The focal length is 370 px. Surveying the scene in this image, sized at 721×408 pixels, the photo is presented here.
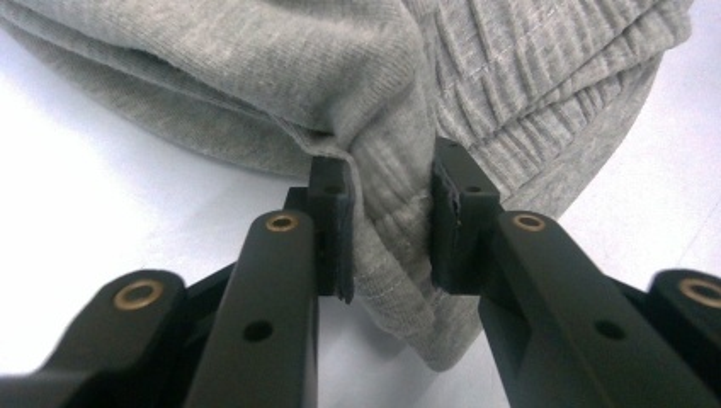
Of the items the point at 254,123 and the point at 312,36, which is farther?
the point at 254,123

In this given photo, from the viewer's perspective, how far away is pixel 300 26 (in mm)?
75

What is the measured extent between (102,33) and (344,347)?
98 millimetres

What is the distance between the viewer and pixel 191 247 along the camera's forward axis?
0.335 ft

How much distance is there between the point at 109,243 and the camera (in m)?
0.099

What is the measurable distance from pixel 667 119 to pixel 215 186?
16.2 cm

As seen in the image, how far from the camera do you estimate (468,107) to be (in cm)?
9.7

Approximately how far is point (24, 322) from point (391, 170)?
9.9 centimetres

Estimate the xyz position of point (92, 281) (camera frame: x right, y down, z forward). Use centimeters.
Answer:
(-7.0, 2.1, 9.6)

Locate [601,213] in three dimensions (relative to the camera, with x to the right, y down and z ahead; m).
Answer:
(0.081, 0.003, 0.123)

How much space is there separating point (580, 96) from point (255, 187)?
97 mm

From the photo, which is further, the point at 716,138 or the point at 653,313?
the point at 716,138

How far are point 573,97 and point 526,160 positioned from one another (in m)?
0.025

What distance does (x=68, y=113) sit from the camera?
10.7 cm

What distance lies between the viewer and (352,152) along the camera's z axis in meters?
0.083

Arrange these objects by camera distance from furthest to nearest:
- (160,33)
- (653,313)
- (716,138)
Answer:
1. (716,138)
2. (160,33)
3. (653,313)

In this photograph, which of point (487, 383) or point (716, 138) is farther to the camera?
point (716, 138)

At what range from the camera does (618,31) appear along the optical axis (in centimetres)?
10.2

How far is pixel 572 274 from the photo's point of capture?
5.6cm

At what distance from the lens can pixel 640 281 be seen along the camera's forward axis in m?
0.119

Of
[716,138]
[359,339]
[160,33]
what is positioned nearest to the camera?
[160,33]

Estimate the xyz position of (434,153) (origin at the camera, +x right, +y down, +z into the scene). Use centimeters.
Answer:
(1.8, -1.2, 8.8)

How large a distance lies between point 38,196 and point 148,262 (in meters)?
0.036
